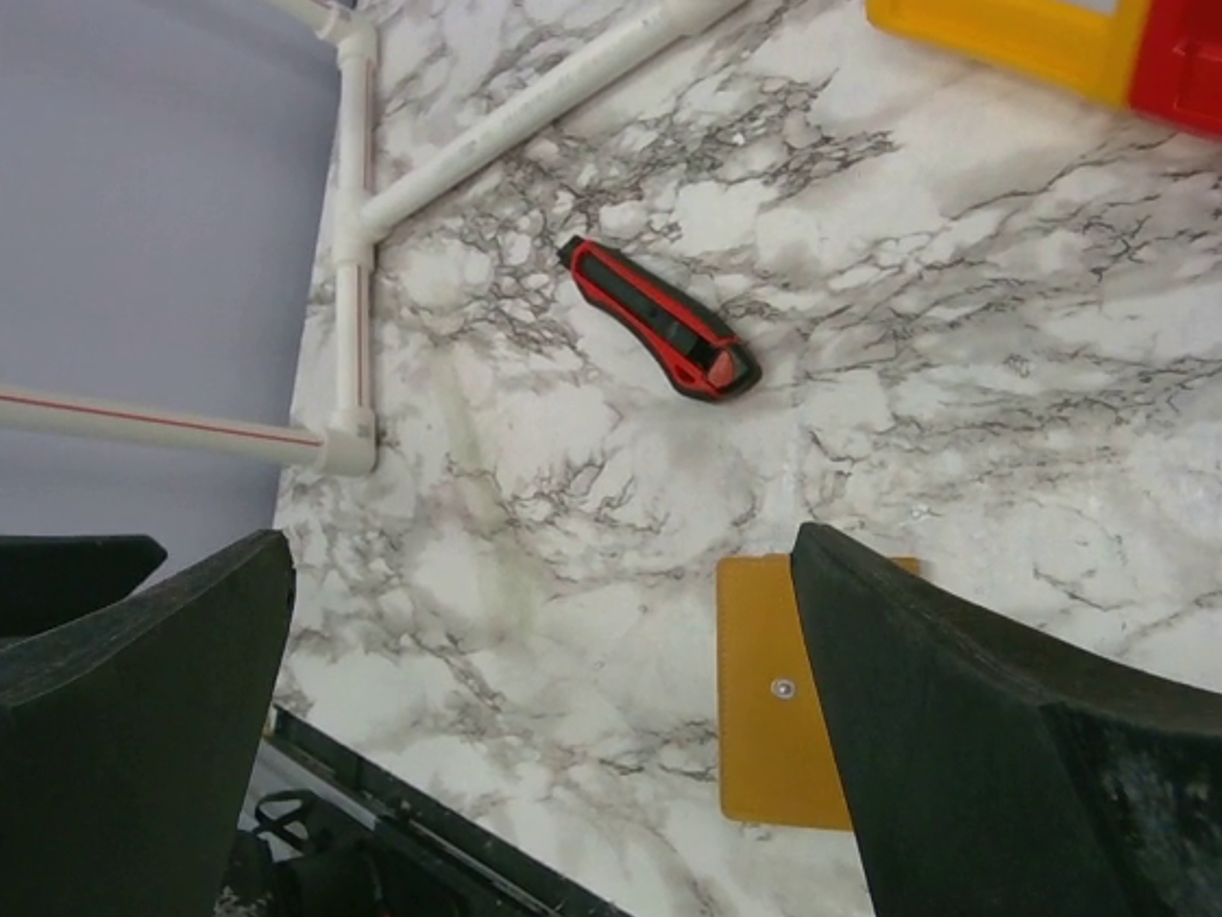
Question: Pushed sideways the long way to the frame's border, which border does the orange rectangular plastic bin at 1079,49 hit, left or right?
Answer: Left

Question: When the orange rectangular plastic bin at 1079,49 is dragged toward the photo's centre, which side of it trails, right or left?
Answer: Right

